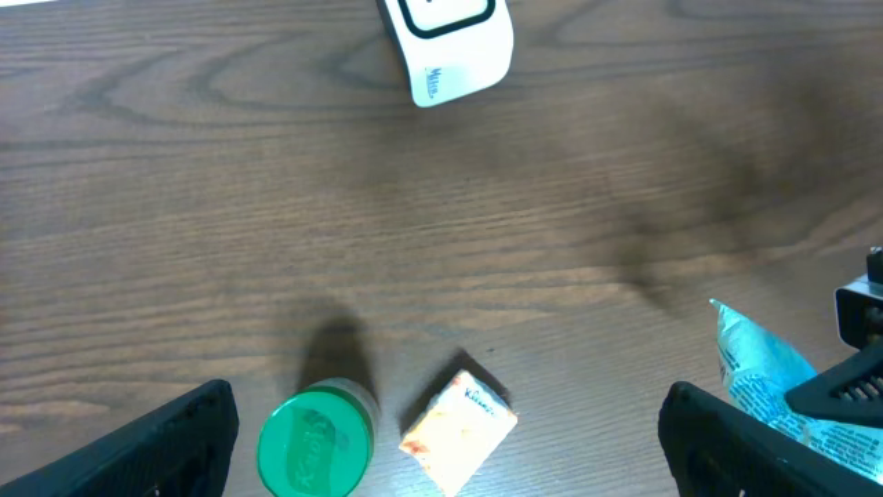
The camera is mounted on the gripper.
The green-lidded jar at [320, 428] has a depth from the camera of 25.8 cm.
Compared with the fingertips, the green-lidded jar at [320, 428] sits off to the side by 7.2 cm left.
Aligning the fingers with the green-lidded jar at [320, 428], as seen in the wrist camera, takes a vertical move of 13.5 cm down.
